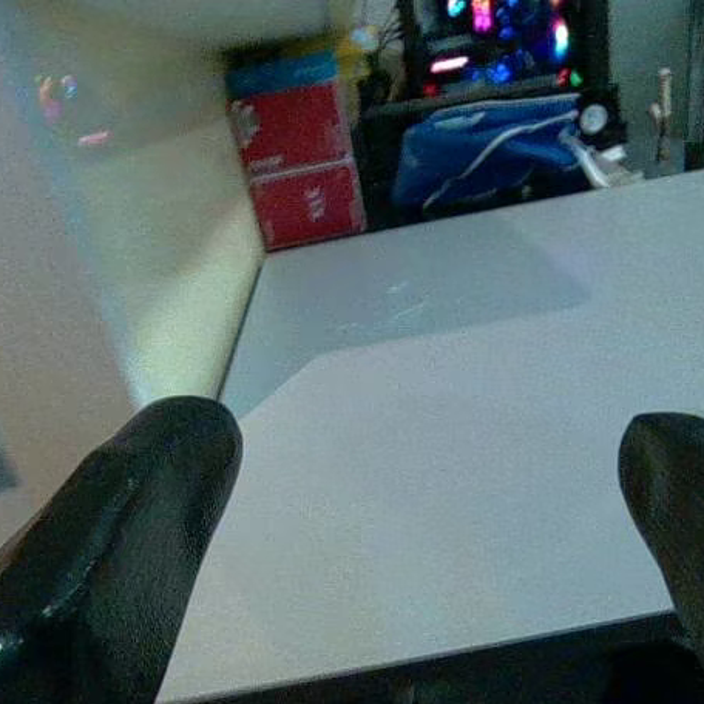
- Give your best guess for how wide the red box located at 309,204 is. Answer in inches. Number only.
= 3.4
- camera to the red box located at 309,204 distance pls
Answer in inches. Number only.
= 31.3
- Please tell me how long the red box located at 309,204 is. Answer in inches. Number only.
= 5.1
